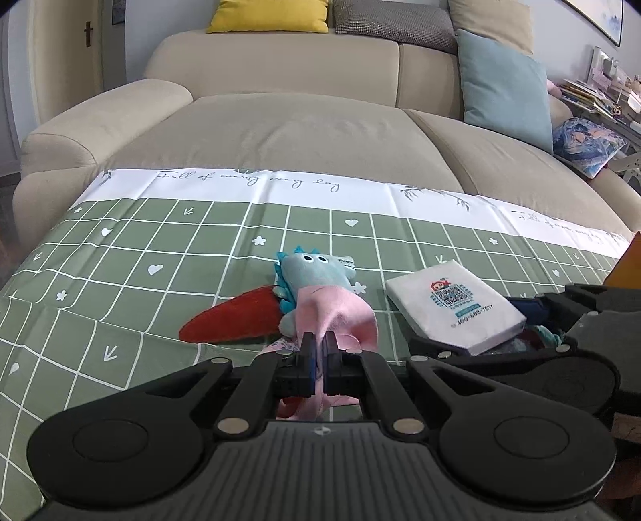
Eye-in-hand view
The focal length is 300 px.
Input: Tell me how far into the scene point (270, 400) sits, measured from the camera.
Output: about 75 millimetres
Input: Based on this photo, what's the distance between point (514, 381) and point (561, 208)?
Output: about 610 millimetres
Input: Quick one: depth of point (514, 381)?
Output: about 93 millimetres
